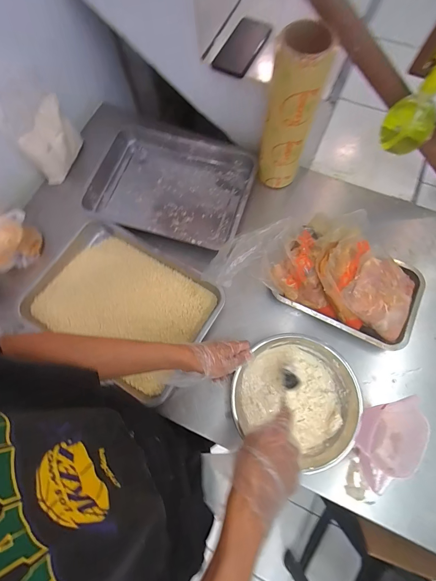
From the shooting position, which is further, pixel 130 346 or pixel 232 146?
pixel 232 146

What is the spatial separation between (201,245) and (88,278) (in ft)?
0.903

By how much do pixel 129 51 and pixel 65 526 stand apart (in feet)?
3.402

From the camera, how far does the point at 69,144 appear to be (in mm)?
689

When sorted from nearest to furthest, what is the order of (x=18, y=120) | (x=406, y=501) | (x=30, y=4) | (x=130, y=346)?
(x=130, y=346) → (x=406, y=501) → (x=18, y=120) → (x=30, y=4)

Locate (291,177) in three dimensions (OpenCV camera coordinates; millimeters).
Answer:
(183, -281, 698)

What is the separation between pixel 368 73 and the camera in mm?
550

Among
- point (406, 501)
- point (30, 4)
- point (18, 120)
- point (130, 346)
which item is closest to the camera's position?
point (130, 346)

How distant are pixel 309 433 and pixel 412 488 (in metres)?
0.212

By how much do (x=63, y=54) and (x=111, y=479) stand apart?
106.7 cm

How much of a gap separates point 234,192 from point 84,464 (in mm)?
638

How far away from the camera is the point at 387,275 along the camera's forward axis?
57.4 cm

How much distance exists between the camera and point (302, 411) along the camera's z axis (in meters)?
0.539

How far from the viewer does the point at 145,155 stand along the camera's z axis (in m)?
0.774

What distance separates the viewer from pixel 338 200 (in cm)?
73.9

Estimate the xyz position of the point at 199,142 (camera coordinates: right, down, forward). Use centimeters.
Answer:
(-4.7, -38.9, 73.8)

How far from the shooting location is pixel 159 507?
32.7cm

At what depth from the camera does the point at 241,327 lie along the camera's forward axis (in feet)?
2.035

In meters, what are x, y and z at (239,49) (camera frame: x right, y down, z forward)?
(0.048, -0.553, 0.642)

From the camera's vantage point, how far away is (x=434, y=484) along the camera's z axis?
52.5 cm

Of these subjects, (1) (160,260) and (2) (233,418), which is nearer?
(2) (233,418)

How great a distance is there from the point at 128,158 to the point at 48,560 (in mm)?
798

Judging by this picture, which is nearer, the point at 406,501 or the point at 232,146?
the point at 406,501
